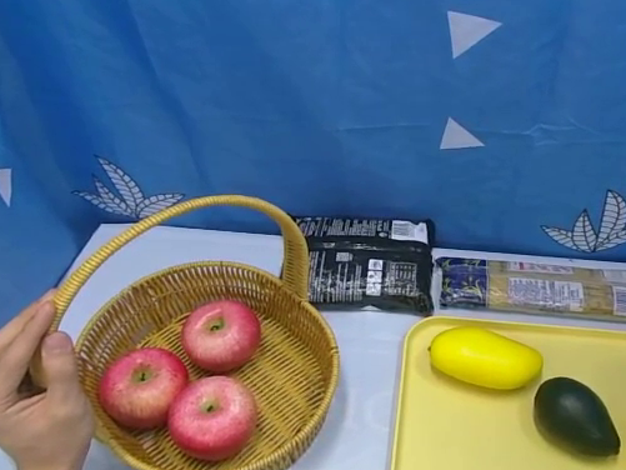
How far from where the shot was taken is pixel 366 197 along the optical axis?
0.757m

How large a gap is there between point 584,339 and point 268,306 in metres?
0.358

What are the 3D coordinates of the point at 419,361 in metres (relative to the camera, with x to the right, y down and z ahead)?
(0.117, 0.154, 0.627)

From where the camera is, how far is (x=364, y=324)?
696mm

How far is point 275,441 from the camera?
1.926 ft

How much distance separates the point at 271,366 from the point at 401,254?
8.43 inches

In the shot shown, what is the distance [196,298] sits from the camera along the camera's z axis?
0.708m

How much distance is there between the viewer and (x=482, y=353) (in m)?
0.592

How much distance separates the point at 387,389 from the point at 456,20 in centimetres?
42.3

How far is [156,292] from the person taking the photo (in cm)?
68.4

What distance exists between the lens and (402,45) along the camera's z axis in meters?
0.546

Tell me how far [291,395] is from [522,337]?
10.05 inches

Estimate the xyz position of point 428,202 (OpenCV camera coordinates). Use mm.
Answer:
(155, -49, 754)

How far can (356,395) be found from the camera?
2.051 ft

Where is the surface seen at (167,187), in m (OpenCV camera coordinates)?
(-0.186, -0.069, 0.779)

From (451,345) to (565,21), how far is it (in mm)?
377

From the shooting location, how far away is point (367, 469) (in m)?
0.571

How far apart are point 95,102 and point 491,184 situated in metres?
0.476
